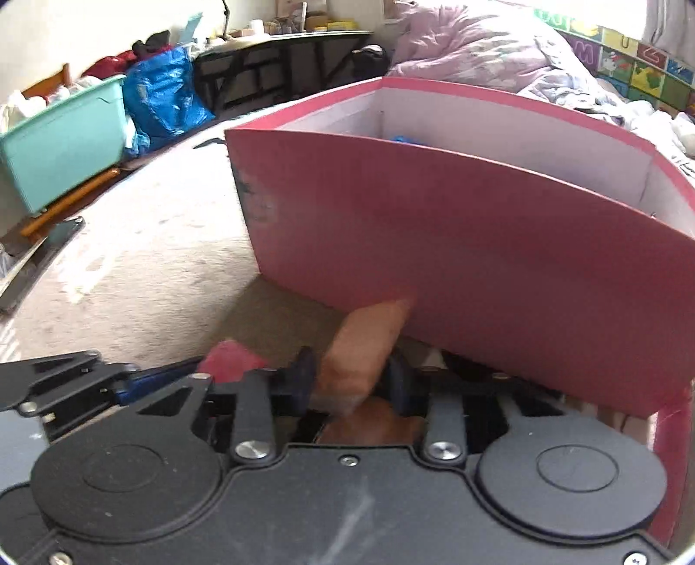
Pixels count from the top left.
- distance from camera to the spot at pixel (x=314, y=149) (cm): 13.0
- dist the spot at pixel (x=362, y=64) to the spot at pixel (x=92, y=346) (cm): 157.1
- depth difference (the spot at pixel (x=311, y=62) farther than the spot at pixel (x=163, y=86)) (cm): 83.4
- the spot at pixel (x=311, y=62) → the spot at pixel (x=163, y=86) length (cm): 114.7
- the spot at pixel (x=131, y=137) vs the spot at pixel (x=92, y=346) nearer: spot at pixel (x=92, y=346)
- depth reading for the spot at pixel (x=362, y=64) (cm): 129.4
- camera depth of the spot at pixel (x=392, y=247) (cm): 14.1
